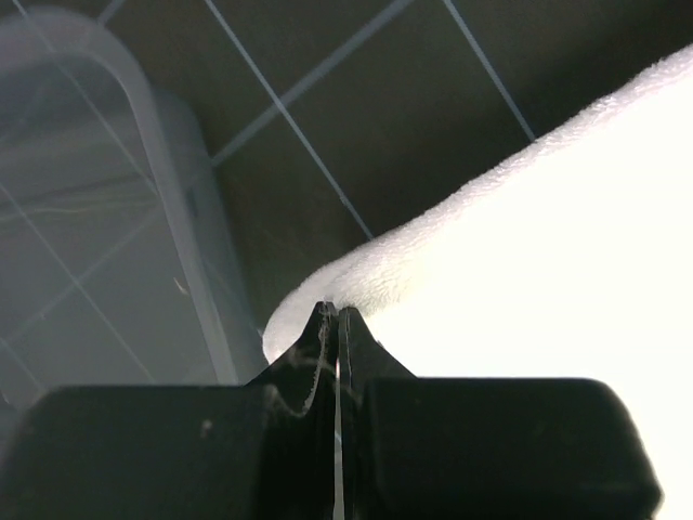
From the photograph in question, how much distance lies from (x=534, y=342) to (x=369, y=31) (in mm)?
179

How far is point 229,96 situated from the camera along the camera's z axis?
0.25m

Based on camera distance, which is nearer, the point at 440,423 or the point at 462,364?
the point at 440,423

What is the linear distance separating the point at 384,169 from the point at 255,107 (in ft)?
0.28

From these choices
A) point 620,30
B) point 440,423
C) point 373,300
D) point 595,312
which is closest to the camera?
point 440,423

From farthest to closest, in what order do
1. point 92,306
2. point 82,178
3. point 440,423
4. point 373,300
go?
point 92,306 → point 82,178 → point 373,300 → point 440,423

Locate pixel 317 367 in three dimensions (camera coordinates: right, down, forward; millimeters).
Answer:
(-6, 22, 88)

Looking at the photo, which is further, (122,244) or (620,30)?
(122,244)

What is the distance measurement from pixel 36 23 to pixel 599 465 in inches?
9.18

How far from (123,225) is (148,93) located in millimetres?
146

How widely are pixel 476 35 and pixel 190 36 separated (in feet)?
0.54

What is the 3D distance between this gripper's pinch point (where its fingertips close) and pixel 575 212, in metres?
0.09

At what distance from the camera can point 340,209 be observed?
0.26 metres

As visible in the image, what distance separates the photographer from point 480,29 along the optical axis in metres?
0.22

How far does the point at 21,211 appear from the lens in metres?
0.31

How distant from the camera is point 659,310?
174 mm

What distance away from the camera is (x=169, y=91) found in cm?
26.1

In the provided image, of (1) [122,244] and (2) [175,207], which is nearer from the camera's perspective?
(2) [175,207]

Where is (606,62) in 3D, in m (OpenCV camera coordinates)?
(0.128, -0.099, 0.208)

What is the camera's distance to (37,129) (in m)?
0.28

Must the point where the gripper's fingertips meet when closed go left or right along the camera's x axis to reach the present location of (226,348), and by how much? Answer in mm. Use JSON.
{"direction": "left", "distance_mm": 58}

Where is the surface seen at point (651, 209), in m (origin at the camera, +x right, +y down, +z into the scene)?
(0.109, -0.019, 0.151)

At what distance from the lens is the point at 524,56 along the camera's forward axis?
0.21 metres

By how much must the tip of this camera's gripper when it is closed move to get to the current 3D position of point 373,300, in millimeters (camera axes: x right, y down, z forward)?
(13, -4, 7)

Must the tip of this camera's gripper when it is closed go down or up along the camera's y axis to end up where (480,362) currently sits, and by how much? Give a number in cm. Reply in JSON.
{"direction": "down", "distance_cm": 2.5}

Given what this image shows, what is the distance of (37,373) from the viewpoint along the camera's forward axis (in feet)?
1.16
